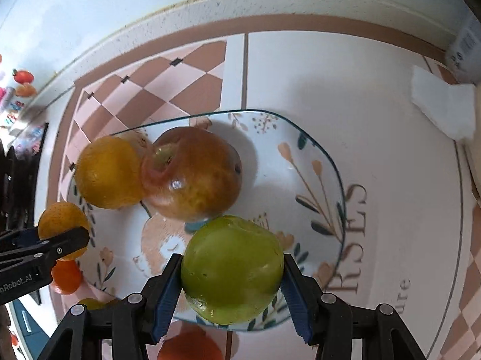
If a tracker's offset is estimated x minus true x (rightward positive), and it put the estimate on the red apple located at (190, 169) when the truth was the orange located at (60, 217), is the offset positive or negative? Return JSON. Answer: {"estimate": "positive"}
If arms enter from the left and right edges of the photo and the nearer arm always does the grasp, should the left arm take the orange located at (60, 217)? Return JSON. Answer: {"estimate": "yes"}
